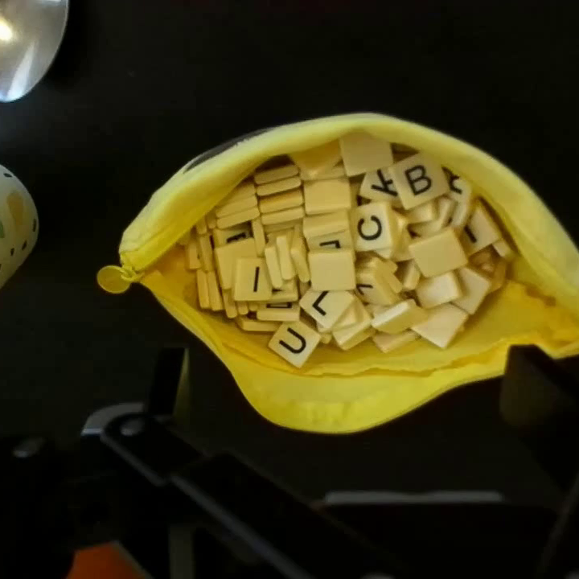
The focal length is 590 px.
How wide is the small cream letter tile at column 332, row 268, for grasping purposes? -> The small cream letter tile at column 332, row 268 is approximately 1.8 cm in width.
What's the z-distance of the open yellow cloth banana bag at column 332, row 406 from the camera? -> The photo places the open yellow cloth banana bag at column 332, row 406 at a depth of 25.1 cm.
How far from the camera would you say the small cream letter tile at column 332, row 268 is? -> The small cream letter tile at column 332, row 268 sits 24.8 cm from the camera.
